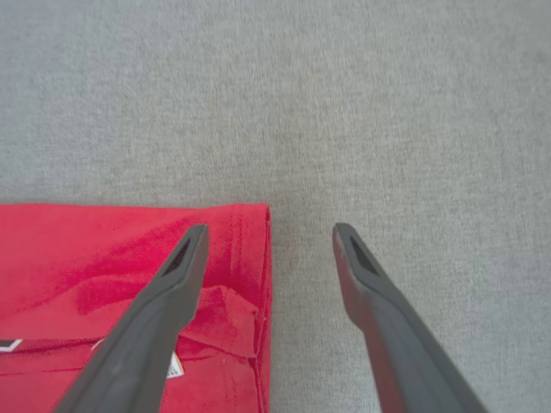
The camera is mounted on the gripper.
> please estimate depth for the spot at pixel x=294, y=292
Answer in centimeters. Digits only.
17.2
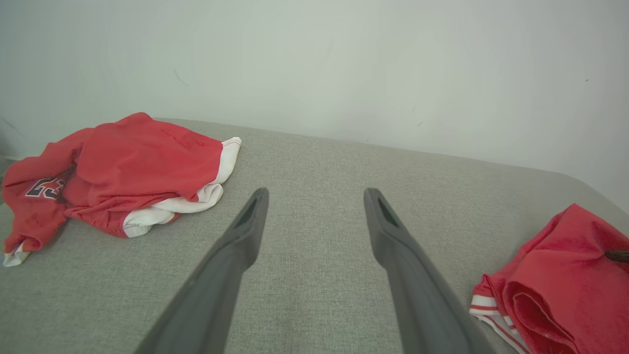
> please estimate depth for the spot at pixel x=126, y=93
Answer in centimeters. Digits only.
51.6
